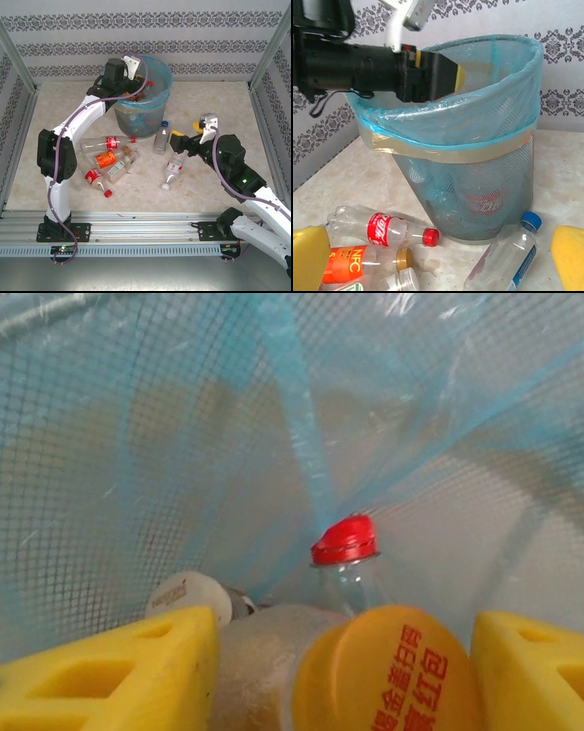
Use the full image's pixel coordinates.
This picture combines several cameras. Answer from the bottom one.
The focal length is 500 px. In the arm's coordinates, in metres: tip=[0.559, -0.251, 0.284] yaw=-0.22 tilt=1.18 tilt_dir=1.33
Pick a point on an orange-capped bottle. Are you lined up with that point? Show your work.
Orange-capped bottle: at (381, 682)
Where the gripper would land, going straight down: (345, 633)
Gap right in the picture ≈ 0.005 m
Gap up in the picture ≈ -0.013 m
Picture right, in the arm's axes = (cos(yaw), sin(yaw)) = (cos(-0.22), sin(-0.22)) = (0.976, -0.218)
Picture up, in the arm's axes = (-sin(yaw), cos(yaw)) = (0.218, 0.976)
Move = gap right * picture right + gap up * picture up = 0.005 * (0.976, -0.218) + (-0.013) * (0.218, 0.976) = (0.002, -0.014) m
New position = tip + move = (0.559, -0.251) + (0.002, -0.014) = (0.561, -0.265) m
Length of the move = sqrt(0.002^2 + (-0.014)^2) = 0.014 m
Lined up (within 0.02 m)? 0.014 < 0.02, so yes
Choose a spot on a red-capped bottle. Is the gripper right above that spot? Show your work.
Red-capped bottle: at (346, 549)
Where the gripper would land, going straight down: (345, 633)
Gap right in the picture ≈ 0.005 m
Gap up in the picture ≈ 0.074 m
Picture right, in the arm's axes = (cos(yaw), sin(yaw)) = (cos(-0.22), sin(-0.22)) = (0.976, -0.218)
Picture up, in the arm's axes = (-sin(yaw), cos(yaw)) = (0.218, 0.976)
Move = gap right * picture right + gap up * picture up = 0.005 * (0.976, -0.218) + 0.074 * (0.218, 0.976) = (0.021, 0.071) m
New position = tip + move = (0.559, -0.251) + (0.021, 0.071) = (0.580, -0.180) m
Length of the move = sqrt(0.021^2 + 0.071^2) = 0.074 m
Lined up (within 0.02 m)? 0.074 >= 0.02, so no
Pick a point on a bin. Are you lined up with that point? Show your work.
Bin: at (513, 398)
Where the gripper would land, going straight down: (345, 633)
Gap right in the picture ≈ 0.058 m
Gap up in the picture ≈ 0.089 m
Picture right, in the arm's axes = (cos(yaw), sin(yaw)) = (cos(-0.22), sin(-0.22)) = (0.976, -0.218)
Picture up, in the arm's axes = (-sin(yaw), cos(yaw)) = (0.218, 0.976)
Move = gap right * picture right + gap up * picture up = 0.058 * (0.976, -0.218) + 0.089 * (0.218, 0.976) = (0.076, 0.074) m
New position = tip + move = (0.559, -0.251) + (0.076, 0.074) = (0.635, -0.177) m
Length of the move = sqrt(0.076^2 + 0.074^2) = 0.106 m
Lined up (within 0.02 m)? 0.106 >= 0.02, so no
